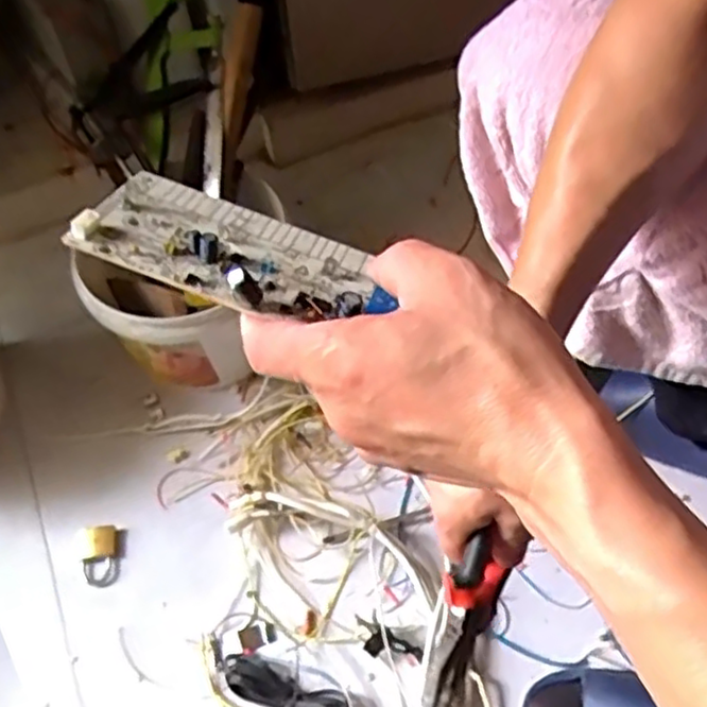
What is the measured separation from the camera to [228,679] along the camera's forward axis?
0.67m

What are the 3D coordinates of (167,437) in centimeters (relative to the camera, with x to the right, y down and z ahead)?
(-20.4, 9.2, 81.1)

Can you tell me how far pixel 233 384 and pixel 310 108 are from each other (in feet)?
1.32

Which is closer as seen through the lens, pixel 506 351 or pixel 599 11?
pixel 506 351

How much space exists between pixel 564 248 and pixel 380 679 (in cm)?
45.5

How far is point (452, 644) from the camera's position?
432 mm

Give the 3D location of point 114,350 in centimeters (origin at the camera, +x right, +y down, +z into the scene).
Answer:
(-27.7, -0.3, 85.7)

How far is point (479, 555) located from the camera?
1.440ft

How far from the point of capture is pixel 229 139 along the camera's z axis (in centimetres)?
79.7

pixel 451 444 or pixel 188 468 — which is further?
pixel 188 468

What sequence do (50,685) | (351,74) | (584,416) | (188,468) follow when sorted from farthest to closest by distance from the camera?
(351,74)
(188,468)
(50,685)
(584,416)

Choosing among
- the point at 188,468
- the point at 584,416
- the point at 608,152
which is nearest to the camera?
the point at 584,416

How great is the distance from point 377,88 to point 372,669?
0.73m

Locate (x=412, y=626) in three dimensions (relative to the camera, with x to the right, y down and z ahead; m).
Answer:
(0.055, 0.256, 0.692)

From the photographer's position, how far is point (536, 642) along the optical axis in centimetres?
69.3

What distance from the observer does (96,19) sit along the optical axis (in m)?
0.80

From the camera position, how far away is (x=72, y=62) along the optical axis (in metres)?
0.83

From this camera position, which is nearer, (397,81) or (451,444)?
(451,444)

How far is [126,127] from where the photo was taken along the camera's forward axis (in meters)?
0.81

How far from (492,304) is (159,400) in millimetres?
640

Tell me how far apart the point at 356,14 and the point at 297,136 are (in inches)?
6.76

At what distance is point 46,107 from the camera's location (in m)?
0.91

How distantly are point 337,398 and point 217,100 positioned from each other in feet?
1.91
